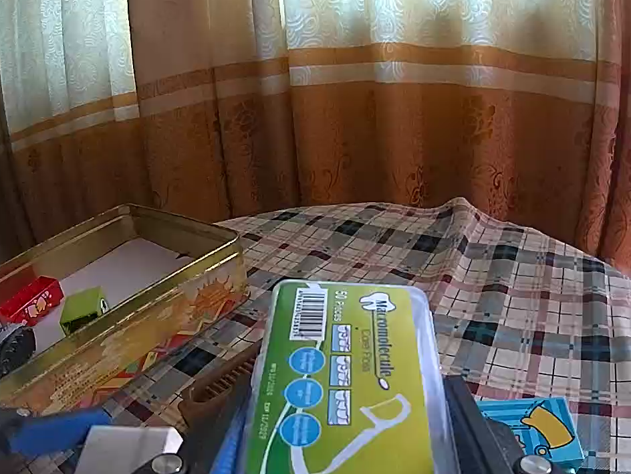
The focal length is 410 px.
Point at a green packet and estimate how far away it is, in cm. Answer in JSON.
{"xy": [348, 444], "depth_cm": 8.9}
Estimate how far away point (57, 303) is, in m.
0.301
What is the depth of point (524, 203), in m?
0.650
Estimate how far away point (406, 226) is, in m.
0.405
